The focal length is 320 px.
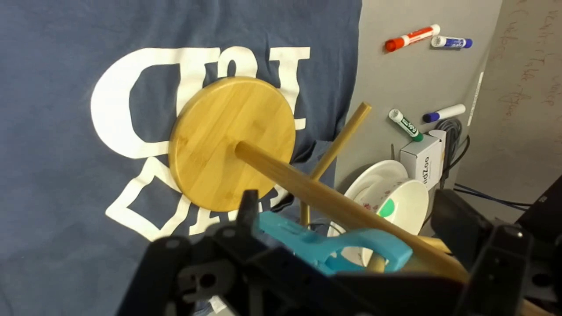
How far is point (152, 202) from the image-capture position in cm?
33.9

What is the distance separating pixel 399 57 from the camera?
0.519 metres

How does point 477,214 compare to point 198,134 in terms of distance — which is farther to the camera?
point 198,134

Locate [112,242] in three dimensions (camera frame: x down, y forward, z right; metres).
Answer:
(0.087, 0.331, -0.174)

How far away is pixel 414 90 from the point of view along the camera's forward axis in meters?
0.580

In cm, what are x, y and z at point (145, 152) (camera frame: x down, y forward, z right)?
(-0.6, 31.4, -13.3)

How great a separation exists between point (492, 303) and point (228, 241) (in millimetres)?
76

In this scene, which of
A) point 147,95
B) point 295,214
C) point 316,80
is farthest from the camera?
point 295,214

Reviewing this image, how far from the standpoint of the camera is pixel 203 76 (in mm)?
321

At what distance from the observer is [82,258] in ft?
1.042

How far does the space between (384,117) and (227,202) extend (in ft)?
1.052

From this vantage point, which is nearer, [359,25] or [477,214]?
[477,214]

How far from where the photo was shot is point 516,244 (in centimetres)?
10.8

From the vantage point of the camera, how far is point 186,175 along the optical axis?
0.340m

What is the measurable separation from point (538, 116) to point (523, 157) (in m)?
0.147

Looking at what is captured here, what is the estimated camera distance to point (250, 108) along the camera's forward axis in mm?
357

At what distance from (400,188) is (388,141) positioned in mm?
89

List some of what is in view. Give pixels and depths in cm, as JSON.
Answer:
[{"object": "short branch", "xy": [376, 263], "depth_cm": 19.8}, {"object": "white lettering", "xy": [110, 110], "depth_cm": 28.2}, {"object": "wooden stand", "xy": [338, 203], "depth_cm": 26.0}]
